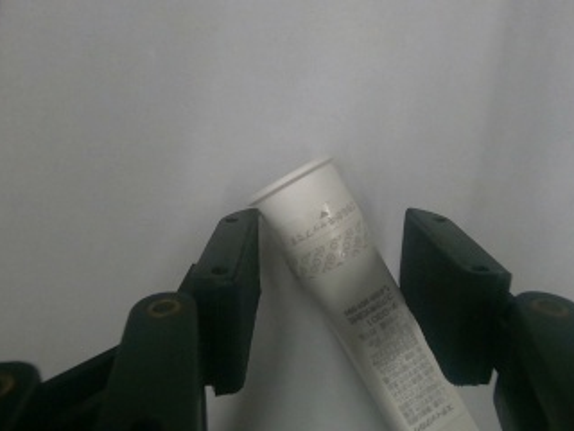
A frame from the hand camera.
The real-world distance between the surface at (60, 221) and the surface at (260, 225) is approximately 6.0 cm.
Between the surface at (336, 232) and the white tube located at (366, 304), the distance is 2.0 cm.
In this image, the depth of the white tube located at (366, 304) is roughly 9.8 cm.
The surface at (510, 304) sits 6.5 cm from the camera.
